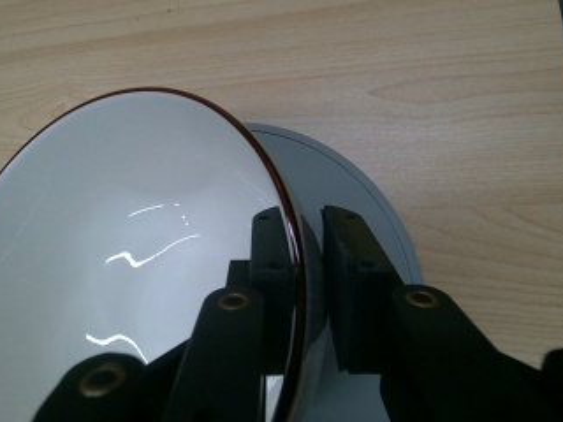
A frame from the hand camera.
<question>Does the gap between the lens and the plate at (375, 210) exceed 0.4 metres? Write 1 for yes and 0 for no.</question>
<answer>0</answer>
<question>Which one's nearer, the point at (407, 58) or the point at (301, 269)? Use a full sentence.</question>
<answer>In this photo, of the point at (407, 58) and the point at (301, 269), the one closer to the camera is the point at (301, 269).</answer>
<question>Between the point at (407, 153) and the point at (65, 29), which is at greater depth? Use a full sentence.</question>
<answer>Between the point at (65, 29) and the point at (407, 153), the one that lies farther from the camera is the point at (65, 29).</answer>
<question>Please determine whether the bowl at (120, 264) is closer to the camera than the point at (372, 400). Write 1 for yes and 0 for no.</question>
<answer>0</answer>
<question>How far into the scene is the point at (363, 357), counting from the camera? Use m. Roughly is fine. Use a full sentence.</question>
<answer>Seen from the camera, the point at (363, 357) lies at a depth of 0.08 metres.</answer>
